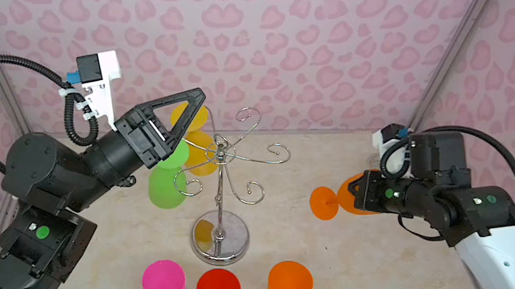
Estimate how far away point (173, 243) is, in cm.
99.9
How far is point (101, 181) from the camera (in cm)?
47.2
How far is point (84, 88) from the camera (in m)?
0.460
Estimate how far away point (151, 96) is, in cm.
116.3
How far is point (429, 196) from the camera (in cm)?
52.7
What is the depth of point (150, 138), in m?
0.438
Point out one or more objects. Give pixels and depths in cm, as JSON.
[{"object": "pink plastic wine glass", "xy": [164, 283], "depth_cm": 79.3}]
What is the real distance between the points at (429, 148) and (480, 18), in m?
0.617
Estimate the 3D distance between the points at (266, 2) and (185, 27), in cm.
20.5
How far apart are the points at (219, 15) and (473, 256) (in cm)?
74.8
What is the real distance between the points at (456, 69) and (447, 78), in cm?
2.8
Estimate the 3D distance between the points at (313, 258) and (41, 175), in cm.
74.9
